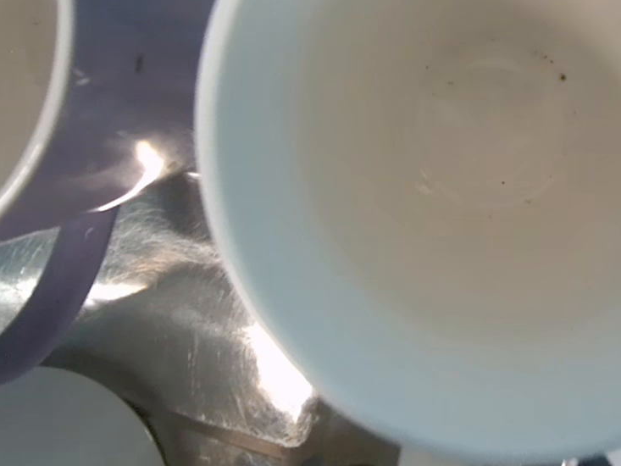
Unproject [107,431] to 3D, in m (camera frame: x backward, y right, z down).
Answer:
(-0.202, -0.058, 0.055)

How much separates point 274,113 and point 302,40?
11 millimetres

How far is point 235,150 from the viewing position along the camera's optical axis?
8.0 cm

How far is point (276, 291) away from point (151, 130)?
6.3 cm

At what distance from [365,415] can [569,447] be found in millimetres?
27

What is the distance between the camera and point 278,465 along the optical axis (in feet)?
0.69

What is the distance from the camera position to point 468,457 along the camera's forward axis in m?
0.07

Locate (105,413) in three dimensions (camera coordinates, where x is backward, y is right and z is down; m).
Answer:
(-0.205, -0.060, 0.051)

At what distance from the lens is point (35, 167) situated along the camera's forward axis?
0.346 ft

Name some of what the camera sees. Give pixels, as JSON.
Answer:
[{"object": "cream mug", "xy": [517, 108]}]

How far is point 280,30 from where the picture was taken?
0.08m

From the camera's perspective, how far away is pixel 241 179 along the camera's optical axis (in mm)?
81

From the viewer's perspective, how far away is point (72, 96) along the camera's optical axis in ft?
0.34

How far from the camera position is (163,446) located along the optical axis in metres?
0.22
